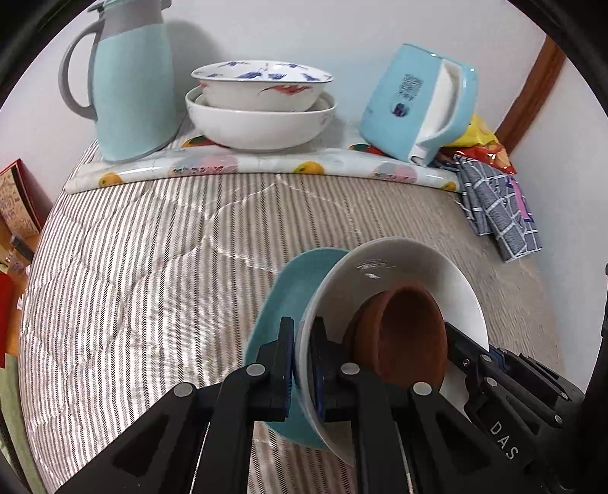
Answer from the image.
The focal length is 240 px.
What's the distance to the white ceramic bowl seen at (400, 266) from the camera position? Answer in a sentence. Seen from the camera, the white ceramic bowl seen at (400, 266) lies at a depth of 12.7 centimeters.
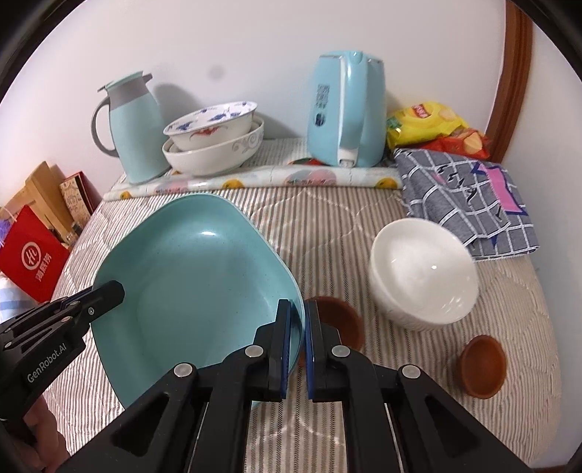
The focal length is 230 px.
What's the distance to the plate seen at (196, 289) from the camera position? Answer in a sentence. Seen from the camera, the plate seen at (196, 289) lies at a depth of 14.6 centimeters.
